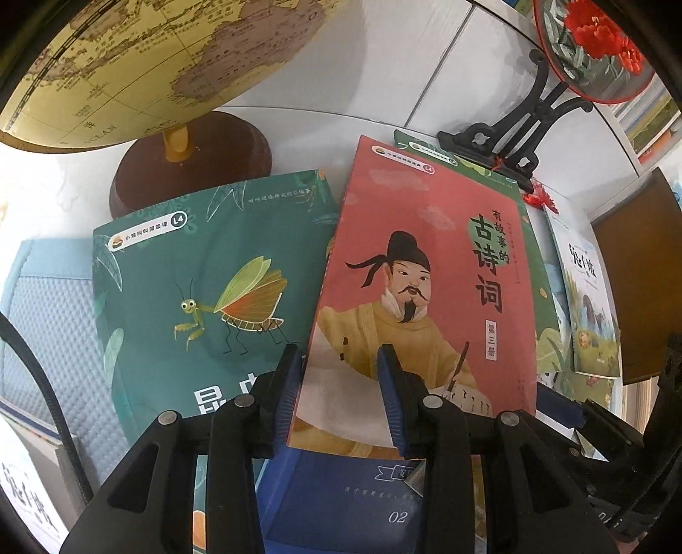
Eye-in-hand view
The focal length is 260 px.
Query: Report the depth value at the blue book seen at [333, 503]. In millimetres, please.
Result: 108 millimetres.
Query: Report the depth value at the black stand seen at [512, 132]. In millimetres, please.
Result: 215 millimetres.
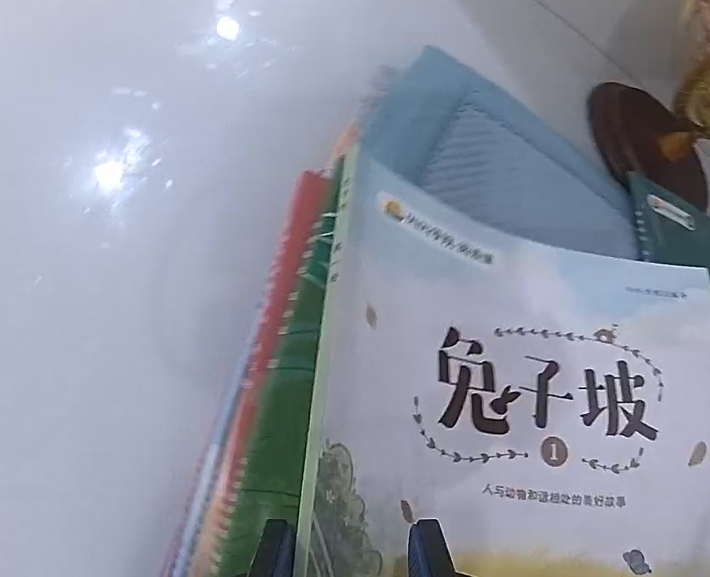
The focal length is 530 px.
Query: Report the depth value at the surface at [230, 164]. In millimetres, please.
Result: 225 millimetres.
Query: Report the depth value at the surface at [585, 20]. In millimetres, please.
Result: 380 millimetres.
